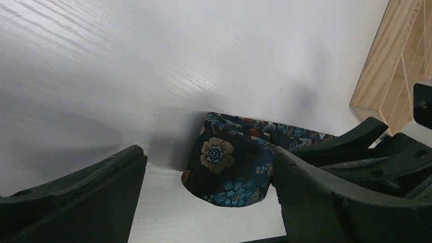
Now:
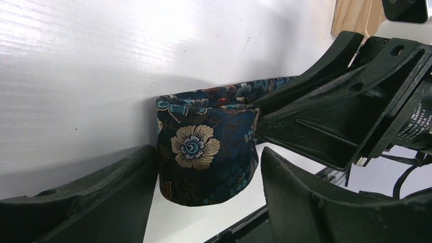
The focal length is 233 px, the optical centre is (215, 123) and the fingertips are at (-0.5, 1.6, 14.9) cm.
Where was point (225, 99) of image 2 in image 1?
[254, 130]
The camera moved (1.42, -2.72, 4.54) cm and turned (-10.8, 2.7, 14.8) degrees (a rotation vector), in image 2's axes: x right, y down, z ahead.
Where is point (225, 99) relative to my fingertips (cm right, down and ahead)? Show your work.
Match in image 1: (254, 130)
Lens distortion: small
Without the rotation = (254, 130) rotated by (10.8, -2.7, -14.8) degrees = (238, 77)
Disparity in y = 77 - 99 = -22 px
Pixels from centre = 77 - 123 = -46 px
Depth = (focal length * move down - pixels from centre * move ahead) / disparity = (233 * (-2.72) - (-46) * 4.54) / (-22) = (-633.76 - (-208.84)) / (-22) = -424.92 / (-22) = 19.3 cm
Right of the camera = (x - centre x) * depth / focal length = (225 - 215) * 19.3 / 233 = 0.8 cm
Down from the camera = (y - centre y) * depth / focal length = (99 - 123) * 19.3 / 233 = -2.0 cm
From the fingertips = (right, down, depth) - fingertips = (0.8, -2.0, 19.3) - (-0.5, 1.6, 14.9) = (1.3, -3.6, 4.4) cm
Is that point where the fingertips would close? no
